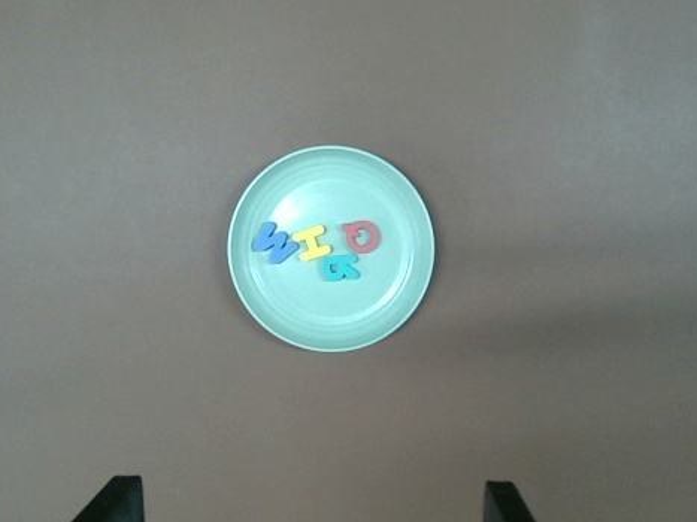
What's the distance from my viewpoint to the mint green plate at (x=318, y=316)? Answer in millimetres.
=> Depth: 585 mm.
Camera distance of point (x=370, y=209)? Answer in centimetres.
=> Roughly 57.7 cm from the viewpoint.
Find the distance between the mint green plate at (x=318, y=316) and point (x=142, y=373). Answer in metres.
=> It comes to 0.193 m.
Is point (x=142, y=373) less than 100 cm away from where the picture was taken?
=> Yep
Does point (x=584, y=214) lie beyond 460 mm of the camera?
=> Yep
